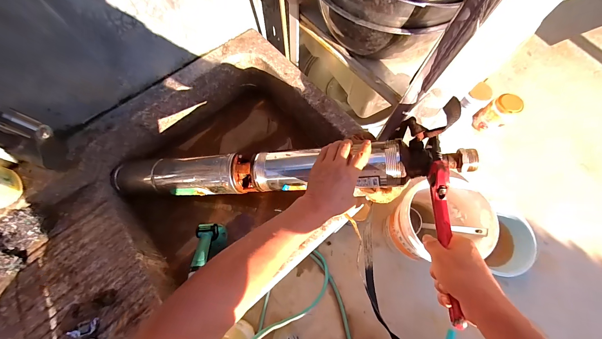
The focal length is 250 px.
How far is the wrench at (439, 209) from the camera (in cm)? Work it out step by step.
Opposite edges: (452, 98), (457, 329)
True size across the line of sight ~ 35.0 cm
Size in pixels = sqrt((457 - 452)**2 + (329 - 98)**2) = 231 px
Distance = focal length * true size / size in pixels = 250 * 35.0 / 231 = 37.9 cm
